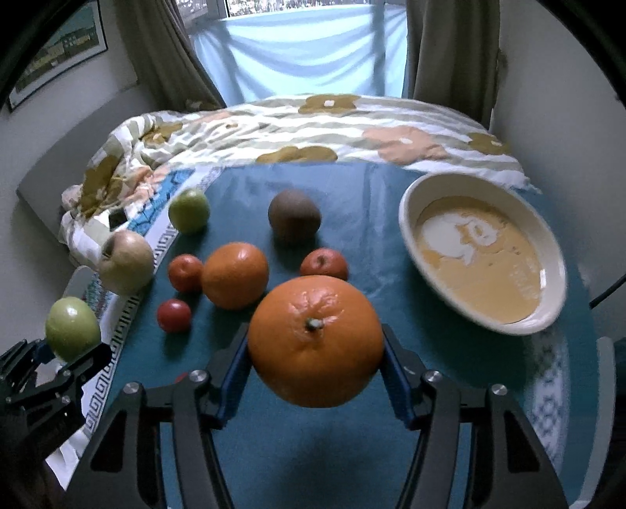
From the viewpoint of this photo, the bed at <355, 134> is 71.3 cm away.
A string stretched from the spot at pixel <302, 387> to the bed at <355, 134> would measure 81.6 cm.
Seen from the camera, the spot at pixel <304, 347> lies at a depth of 8.1 cm.
The distance between the lens and the spot at pixel <170, 164> is 80.2 cm.
In the depth comparison of the spot at pixel <411, 155> and the spot at pixel <477, 309>, the closer one is the spot at pixel <477, 309>.
